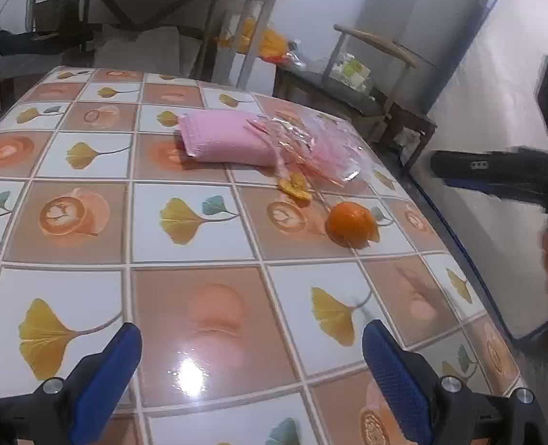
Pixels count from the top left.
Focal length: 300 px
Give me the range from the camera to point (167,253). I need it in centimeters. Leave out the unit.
20
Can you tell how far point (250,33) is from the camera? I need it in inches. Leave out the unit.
68
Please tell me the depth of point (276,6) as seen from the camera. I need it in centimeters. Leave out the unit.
174
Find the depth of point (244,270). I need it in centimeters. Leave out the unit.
22
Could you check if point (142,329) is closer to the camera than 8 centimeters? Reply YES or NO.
NO.
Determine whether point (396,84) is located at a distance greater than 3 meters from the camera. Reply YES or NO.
NO.
